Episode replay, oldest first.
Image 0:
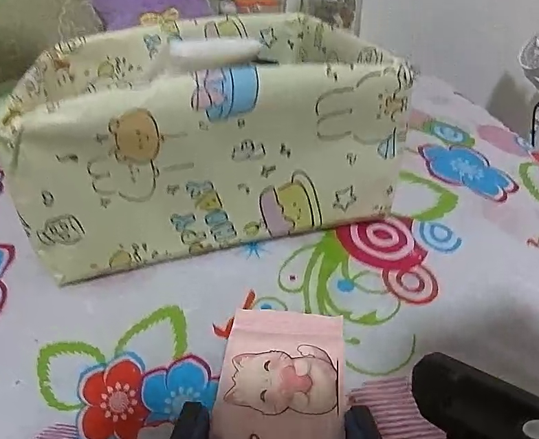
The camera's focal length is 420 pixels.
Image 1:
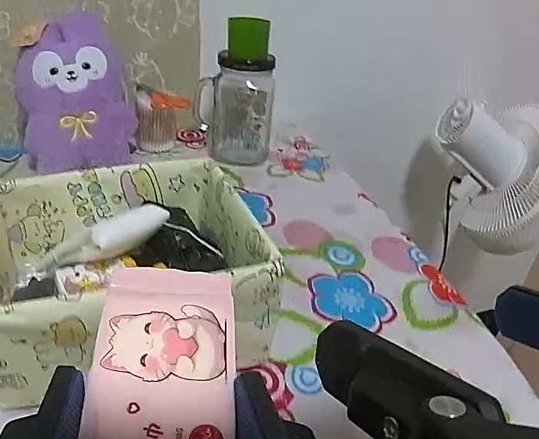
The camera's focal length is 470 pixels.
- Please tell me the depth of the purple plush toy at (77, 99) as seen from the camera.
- ~504 millimeters
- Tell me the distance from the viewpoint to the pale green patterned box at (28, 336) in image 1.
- ~229 millimeters
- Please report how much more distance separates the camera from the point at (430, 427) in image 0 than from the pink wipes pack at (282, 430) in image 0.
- ~41 millimeters
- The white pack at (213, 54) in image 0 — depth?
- ~227 millimeters
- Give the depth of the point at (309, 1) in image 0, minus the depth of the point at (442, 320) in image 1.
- 64 millimeters
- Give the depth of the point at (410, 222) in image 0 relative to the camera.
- ~253 millimeters
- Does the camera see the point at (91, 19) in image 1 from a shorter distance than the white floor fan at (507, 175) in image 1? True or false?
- True
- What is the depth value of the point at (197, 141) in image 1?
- ~663 millimeters
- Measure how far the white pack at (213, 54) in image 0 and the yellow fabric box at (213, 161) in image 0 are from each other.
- ~79 millimeters
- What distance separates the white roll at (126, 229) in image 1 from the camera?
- ~305 millimeters
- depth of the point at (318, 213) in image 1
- ~539 millimeters
